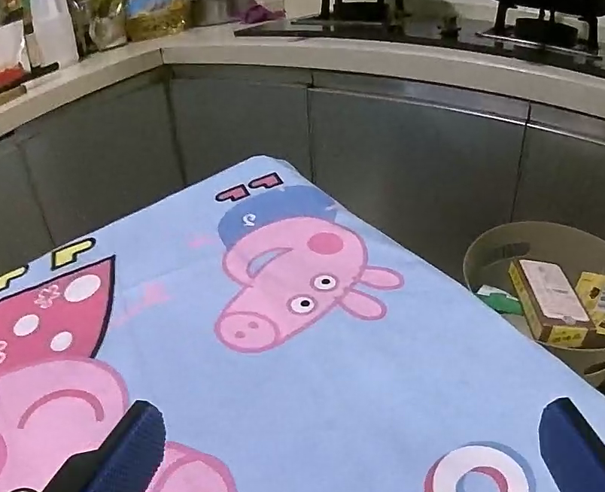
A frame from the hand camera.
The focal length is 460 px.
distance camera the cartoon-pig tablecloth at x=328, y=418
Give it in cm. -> 29.8
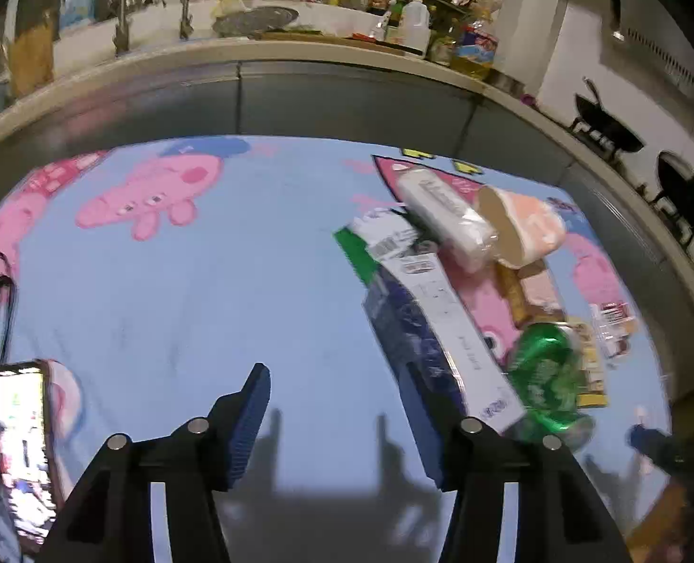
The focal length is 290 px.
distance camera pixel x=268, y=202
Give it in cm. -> 26.9
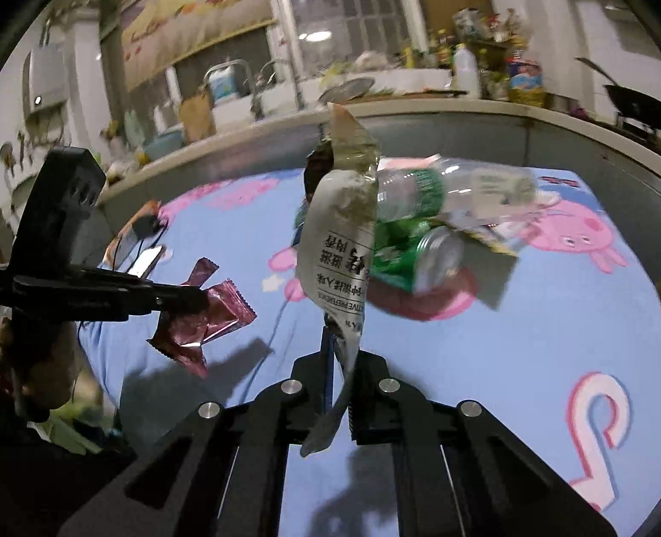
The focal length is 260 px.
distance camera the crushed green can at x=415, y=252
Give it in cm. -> 18.7
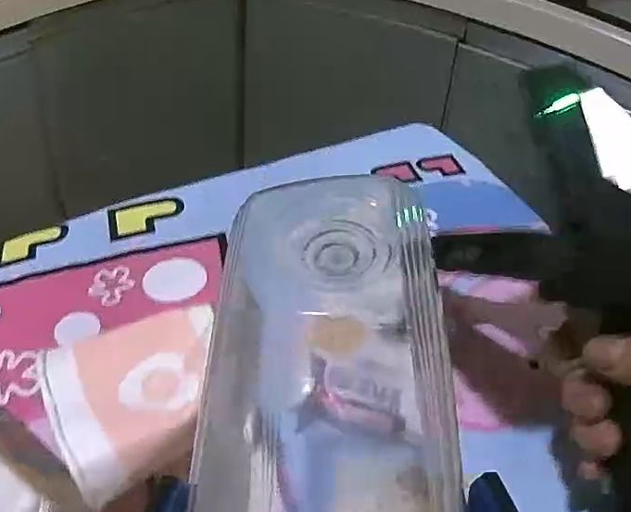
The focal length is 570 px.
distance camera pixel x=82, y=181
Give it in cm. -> 79.1
